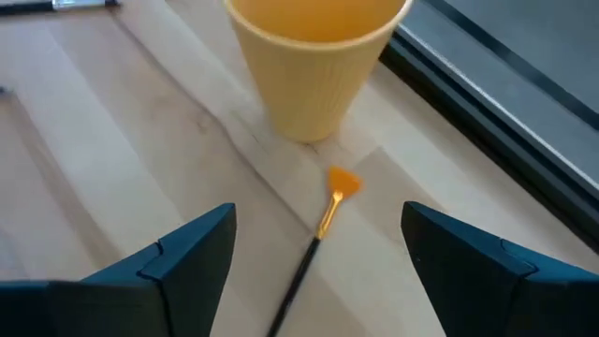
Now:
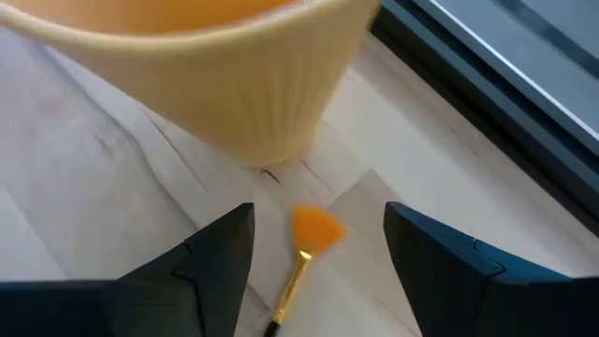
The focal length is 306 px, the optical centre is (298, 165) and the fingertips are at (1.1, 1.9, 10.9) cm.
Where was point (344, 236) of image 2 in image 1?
[363, 188]
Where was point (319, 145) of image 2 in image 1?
[345, 130]
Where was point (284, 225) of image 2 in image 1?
[321, 179]
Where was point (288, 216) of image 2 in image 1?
[325, 173]
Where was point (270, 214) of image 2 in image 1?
[312, 172]
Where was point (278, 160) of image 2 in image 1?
[318, 138]
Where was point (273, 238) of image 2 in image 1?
[314, 186]
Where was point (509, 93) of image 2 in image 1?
[487, 114]
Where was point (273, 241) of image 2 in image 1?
[314, 188]
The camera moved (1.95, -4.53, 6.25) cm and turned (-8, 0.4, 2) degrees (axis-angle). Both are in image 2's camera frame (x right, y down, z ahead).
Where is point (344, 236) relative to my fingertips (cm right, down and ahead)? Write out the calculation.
Same point in image 1: (363, 188)
Lens distortion: small
With the camera's turn undone = (363, 188) rotated by (8, -0.4, -2) degrees = (361, 143)
Shift in y = 143 - 236 = -93 px
Pixels from centre = 143 - 165 = -22 px
Depth = (focal length · move down - pixels from centre · move ahead) / shift = (306 · (-4.53) - (-22) · 6.25) / (-93) = (-1386.18 - (-137.5)) / (-93) = -1248.68 / (-93) = 13.4 cm
Right of the camera = (x - centre x) · depth / focal length = (344 - 298) · 13.4 / 306 = 2.0 cm
Down from the camera = (y - centre y) · depth / focal length = (236 - 165) · 13.4 / 306 = 3.1 cm
Offset = (right, down, depth) - fingertips = (2.0, 3.1, 13.4) - (1.1, 1.9, 10.9) = (0.9, 1.2, 2.5) cm
Between the fingers? no
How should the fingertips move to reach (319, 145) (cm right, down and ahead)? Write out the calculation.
Same point in image 1: (345, 130)
Lens distortion: small
With the camera's turn undone = (345, 130) rotated by (8, -0.4, -2) degrees = (342, 84)
Shift in y = 84 - 145 = -61 px
Pixels from centre = 84 - 165 = -81 px
Depth = (focal length · move down - pixels from centre · move ahead) / shift = (306 · (-4.53) - (-81) · 6.25) / (-61) = (-1386.18 - (-506.25)) / (-61) = -879.93 / (-61) = 14.4 cm
Right of the camera = (x - centre x) · depth / focal length = (319 - 298) · 14.4 / 306 = 1.0 cm
Down from the camera = (y - centre y) · depth / focal length = (145 - 165) · 14.4 / 306 = -0.9 cm
Offset = (right, down, depth) - fingertips = (1.0, -0.9, 14.4) - (1.1, 1.9, 10.9) = (-0.1, -2.8, 3.5) cm
Between the fingers? no
